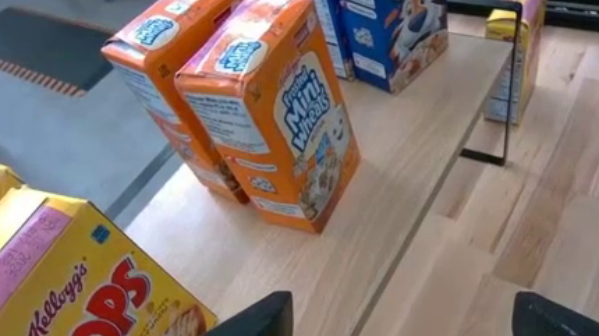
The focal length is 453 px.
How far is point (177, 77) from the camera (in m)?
0.215
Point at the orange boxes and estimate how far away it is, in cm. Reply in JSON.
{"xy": [269, 107], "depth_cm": 22.0}
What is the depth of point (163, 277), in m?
0.230
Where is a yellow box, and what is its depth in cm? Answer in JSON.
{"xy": [46, 308], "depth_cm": 17.7}
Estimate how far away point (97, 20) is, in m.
2.754
